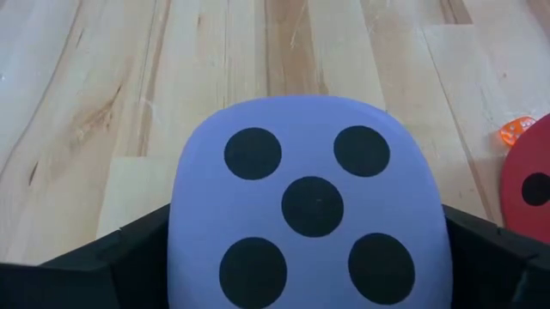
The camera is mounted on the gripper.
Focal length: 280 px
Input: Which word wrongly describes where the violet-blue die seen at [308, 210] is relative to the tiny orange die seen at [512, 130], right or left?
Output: Right.
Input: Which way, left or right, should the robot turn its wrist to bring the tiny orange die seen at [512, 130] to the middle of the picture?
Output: Right.
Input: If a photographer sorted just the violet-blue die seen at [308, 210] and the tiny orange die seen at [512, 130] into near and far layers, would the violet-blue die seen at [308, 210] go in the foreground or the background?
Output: The foreground.
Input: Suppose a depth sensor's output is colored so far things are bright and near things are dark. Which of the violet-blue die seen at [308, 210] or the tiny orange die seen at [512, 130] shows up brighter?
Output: The tiny orange die.
